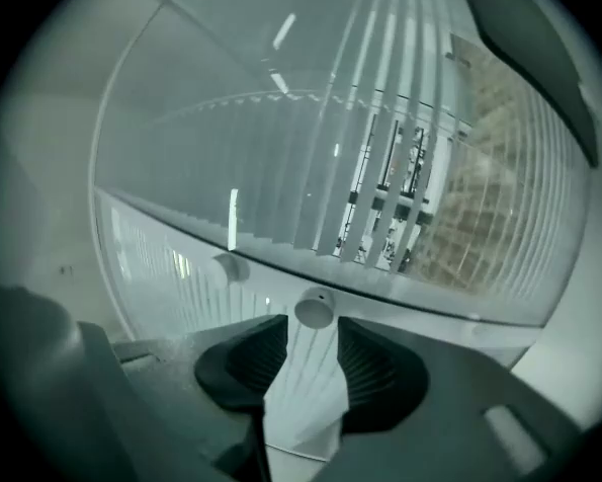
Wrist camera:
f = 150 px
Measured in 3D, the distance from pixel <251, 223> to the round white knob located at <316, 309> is 4.1 inches.
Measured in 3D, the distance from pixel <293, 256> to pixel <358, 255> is 2.4 inches.
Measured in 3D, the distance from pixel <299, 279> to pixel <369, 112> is 5.8 inches.
